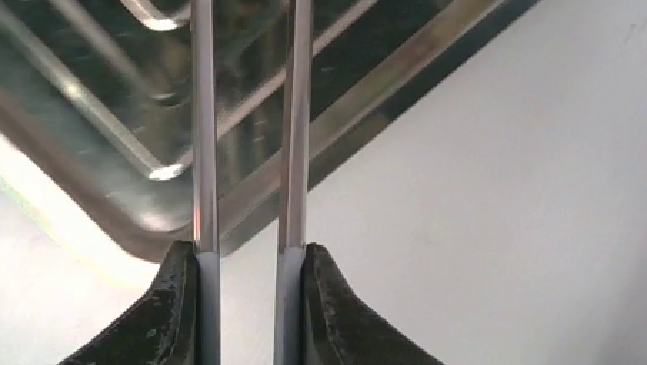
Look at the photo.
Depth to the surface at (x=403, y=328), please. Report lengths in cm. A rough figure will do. Approximately 30 centimetres.
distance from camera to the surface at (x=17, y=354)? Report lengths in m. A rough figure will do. Somewhere near 0.28 metres.
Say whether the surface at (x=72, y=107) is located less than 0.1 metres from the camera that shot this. No.
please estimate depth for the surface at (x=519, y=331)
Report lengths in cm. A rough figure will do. 30 centimetres.
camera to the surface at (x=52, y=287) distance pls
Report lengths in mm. The camera is 273 millimetres from the surface at (x=52, y=287).
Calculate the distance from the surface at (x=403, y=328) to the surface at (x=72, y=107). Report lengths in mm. Close to 181 millimetres.
